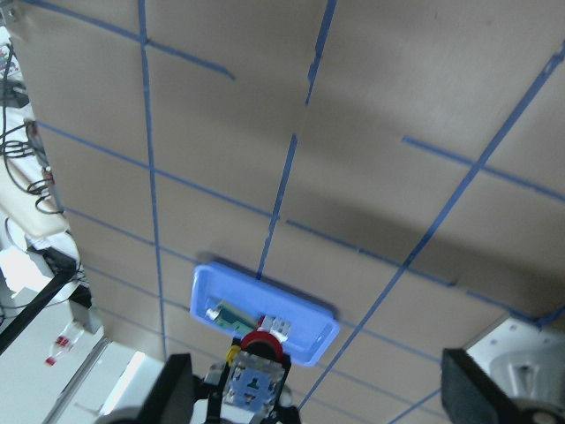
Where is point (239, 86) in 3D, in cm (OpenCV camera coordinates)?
(-6.1, -17.2, 56.1)

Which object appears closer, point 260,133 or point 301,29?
point 301,29

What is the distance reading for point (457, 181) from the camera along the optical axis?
55.1cm

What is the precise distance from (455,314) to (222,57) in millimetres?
582

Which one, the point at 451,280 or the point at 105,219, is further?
the point at 105,219

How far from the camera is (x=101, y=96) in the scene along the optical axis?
0.658 meters

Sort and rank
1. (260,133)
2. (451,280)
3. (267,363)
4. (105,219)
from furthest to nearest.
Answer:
(105,219) → (451,280) → (260,133) → (267,363)

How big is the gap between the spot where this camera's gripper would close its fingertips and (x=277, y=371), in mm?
140

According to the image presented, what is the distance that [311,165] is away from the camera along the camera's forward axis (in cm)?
61.4

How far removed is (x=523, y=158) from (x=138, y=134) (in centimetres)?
57.3

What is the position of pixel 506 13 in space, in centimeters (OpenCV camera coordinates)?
(22.0, -19.6, 40.4)

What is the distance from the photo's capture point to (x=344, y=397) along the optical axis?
1.135 meters

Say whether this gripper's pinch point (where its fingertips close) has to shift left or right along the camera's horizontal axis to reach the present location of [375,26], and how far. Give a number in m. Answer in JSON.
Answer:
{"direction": "right", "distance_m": 0.089}

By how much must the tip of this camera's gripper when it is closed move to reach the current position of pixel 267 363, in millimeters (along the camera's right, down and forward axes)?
(-24, 50, 132)

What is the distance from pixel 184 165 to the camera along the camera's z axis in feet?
2.314

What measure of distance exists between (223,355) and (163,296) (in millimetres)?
279

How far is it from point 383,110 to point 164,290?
2.479 feet

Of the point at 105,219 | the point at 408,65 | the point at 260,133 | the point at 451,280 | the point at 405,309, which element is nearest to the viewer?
the point at 408,65

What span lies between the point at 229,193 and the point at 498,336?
539mm

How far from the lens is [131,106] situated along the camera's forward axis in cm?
65.1

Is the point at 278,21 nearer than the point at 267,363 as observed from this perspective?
No

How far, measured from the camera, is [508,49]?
0.425 meters

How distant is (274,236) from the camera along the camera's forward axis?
0.754m

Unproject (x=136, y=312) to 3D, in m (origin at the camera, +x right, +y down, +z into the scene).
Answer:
(-0.433, 0.294, 1.204)

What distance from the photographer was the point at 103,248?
1.000m

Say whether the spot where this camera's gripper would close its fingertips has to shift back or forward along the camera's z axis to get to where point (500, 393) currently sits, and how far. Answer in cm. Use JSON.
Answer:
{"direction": "back", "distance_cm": 4.6}

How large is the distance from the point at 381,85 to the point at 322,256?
1.143 ft
